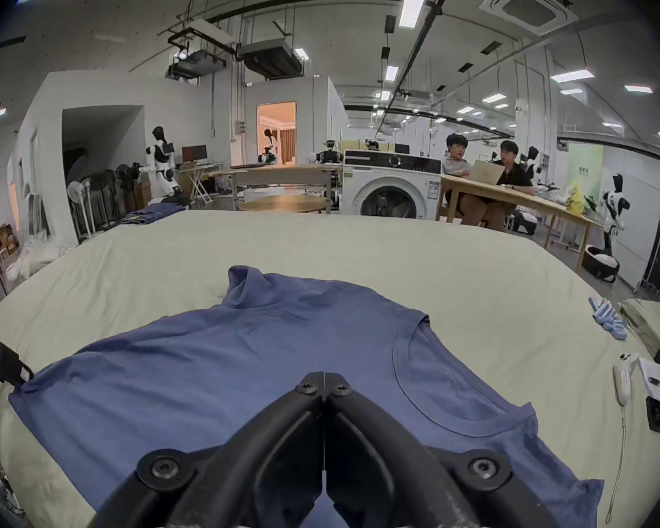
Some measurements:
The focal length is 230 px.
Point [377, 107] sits 6.9 m from the camera.
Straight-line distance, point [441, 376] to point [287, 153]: 6.9 m.
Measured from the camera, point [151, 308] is 0.3 m away.
